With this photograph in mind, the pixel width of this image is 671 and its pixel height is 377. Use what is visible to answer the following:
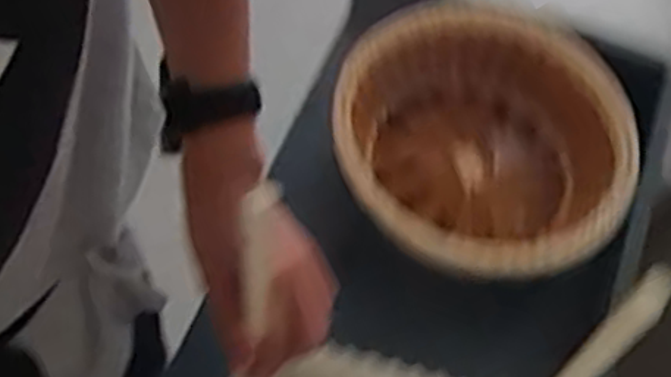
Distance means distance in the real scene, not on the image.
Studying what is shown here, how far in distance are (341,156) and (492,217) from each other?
147 mm

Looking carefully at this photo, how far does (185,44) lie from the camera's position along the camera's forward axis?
0.568m

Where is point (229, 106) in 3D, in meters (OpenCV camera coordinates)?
(-0.069, -0.054, 0.593)

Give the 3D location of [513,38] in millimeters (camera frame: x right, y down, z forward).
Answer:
(157, -133, 820)

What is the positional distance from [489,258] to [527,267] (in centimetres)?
2.9

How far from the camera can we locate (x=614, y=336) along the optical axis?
1.424 ft

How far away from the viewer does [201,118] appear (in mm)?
586

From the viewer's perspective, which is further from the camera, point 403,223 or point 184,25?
point 403,223

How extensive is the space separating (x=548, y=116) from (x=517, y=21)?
90 mm

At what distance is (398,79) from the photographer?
32.72 inches

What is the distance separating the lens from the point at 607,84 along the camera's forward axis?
788 millimetres

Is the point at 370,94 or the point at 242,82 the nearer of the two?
the point at 242,82

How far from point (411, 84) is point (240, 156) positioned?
27.9cm

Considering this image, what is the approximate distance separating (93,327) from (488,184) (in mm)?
384

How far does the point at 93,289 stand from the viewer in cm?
54.0

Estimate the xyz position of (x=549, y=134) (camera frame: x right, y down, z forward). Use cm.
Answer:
(19.0, -4.9, 82.9)

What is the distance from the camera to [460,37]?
81.8cm

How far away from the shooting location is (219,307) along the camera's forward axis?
601 mm

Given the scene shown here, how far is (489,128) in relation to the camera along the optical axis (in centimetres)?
82.4

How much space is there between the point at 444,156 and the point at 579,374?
350mm

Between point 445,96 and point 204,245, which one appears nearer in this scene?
point 204,245

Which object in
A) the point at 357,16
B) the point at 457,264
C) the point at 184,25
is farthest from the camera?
the point at 357,16

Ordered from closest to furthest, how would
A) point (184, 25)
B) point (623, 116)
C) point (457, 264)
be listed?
point (184, 25) → point (457, 264) → point (623, 116)
